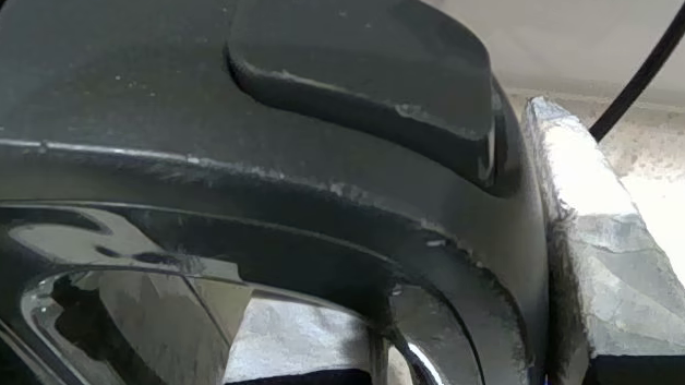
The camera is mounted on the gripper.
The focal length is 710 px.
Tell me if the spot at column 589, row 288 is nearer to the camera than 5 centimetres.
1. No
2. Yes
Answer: 1
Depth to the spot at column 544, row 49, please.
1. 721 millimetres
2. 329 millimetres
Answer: 2
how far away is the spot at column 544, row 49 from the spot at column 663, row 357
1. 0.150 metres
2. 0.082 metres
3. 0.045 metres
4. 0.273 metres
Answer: 4
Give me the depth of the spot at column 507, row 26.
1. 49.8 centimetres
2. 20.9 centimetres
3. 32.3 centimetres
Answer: 3
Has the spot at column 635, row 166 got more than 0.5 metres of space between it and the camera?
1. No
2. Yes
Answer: 1
